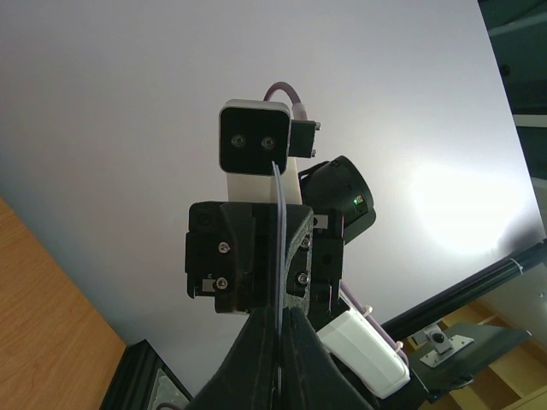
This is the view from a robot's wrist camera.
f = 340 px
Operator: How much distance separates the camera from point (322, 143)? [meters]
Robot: Roughly 0.677 m from the viewpoint.
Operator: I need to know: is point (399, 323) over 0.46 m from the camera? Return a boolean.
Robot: True
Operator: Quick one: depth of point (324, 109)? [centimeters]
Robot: Its depth is about 66.1 cm.
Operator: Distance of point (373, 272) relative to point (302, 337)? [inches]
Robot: About 29.1 in apart.
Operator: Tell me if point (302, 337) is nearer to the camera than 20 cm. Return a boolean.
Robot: True
